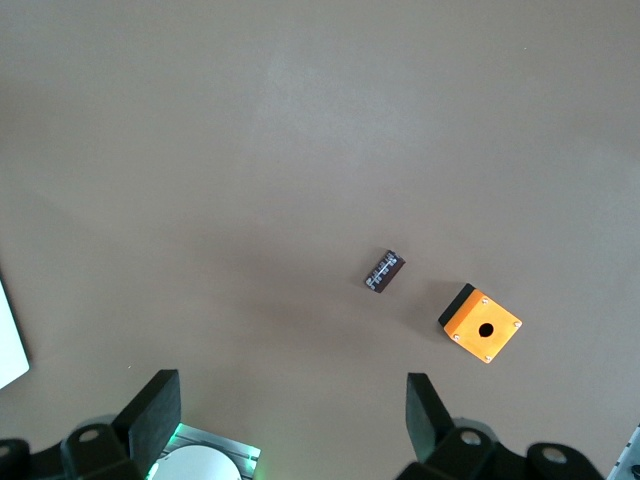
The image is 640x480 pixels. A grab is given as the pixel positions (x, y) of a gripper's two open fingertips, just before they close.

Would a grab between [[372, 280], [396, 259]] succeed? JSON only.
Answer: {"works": false, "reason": "too_narrow"}

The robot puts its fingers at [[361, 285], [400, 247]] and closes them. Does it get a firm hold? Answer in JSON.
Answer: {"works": true}

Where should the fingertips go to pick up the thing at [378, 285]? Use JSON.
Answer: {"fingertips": [[372, 260], [396, 279]]}

